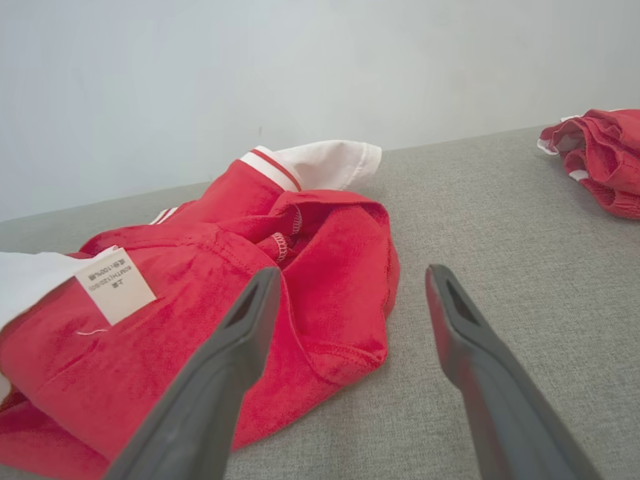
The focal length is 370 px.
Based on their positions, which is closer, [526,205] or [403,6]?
[526,205]

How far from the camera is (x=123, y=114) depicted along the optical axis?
0.614 meters

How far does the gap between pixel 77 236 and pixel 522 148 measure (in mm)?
439

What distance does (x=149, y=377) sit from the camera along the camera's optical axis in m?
0.168

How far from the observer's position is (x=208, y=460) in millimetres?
64

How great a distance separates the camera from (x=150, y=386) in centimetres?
16.6

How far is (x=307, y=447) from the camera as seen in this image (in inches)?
6.22

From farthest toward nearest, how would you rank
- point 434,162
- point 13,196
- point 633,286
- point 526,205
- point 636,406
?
point 13,196, point 434,162, point 526,205, point 633,286, point 636,406

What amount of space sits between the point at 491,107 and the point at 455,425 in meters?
0.535

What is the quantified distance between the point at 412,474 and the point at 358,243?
116 mm

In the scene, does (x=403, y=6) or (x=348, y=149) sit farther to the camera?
(x=403, y=6)

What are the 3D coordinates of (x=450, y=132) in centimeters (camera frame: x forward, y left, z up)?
(57.5, -21.3, 17.6)

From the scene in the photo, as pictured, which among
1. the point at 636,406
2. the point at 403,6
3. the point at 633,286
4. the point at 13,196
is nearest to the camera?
the point at 636,406

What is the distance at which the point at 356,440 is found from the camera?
0.508 feet

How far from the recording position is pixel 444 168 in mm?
332

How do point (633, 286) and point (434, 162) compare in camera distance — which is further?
point (434, 162)

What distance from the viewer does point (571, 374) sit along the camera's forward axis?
0.150 meters

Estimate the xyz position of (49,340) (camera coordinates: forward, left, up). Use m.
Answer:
(0.170, 0.118, -0.044)

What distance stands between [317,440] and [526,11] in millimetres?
585

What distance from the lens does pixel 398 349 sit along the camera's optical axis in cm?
18.2

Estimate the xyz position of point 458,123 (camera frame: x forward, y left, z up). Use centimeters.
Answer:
(56.6, -22.4, 18.9)

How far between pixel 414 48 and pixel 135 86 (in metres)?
0.427

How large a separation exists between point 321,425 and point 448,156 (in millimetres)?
289
